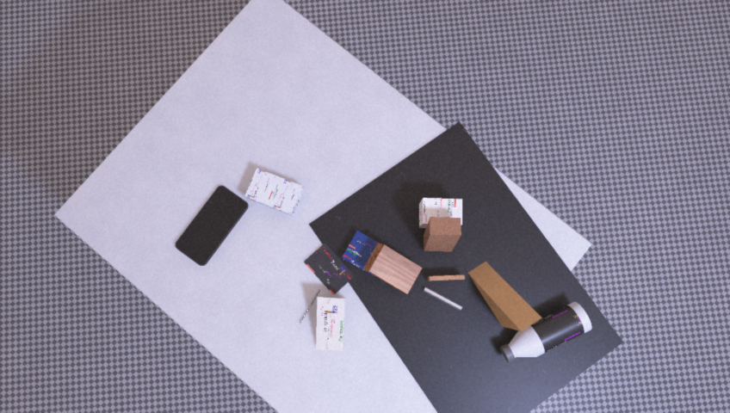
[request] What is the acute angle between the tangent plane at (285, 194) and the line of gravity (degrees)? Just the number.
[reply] 90
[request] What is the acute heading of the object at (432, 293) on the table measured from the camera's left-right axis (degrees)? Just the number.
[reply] 28
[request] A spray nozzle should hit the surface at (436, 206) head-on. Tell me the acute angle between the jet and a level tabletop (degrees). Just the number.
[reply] 90
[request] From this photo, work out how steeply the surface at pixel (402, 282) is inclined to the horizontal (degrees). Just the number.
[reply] 18
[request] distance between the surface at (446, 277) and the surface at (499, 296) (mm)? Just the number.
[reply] 101
